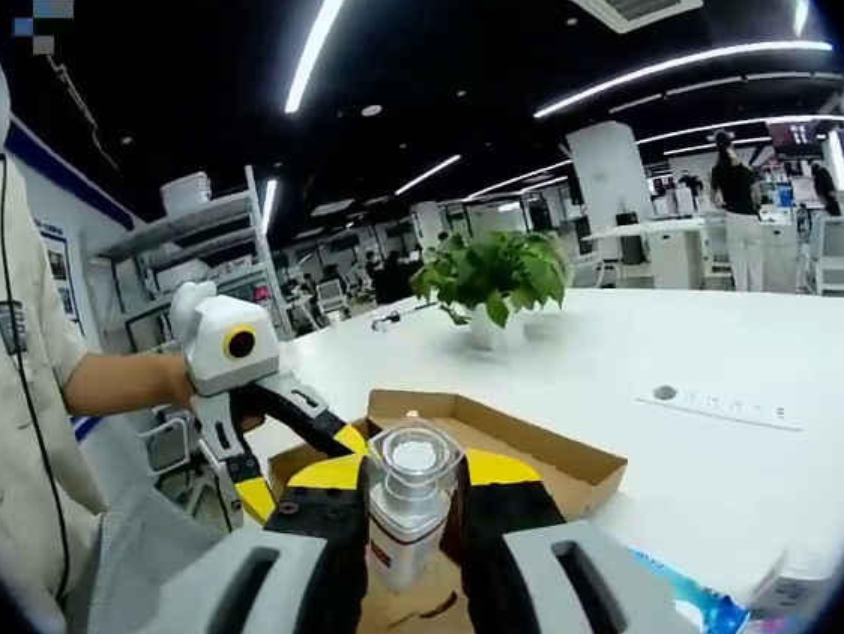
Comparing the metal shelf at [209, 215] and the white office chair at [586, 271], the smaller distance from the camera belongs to the metal shelf.
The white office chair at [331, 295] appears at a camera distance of 531.8 centimetres.
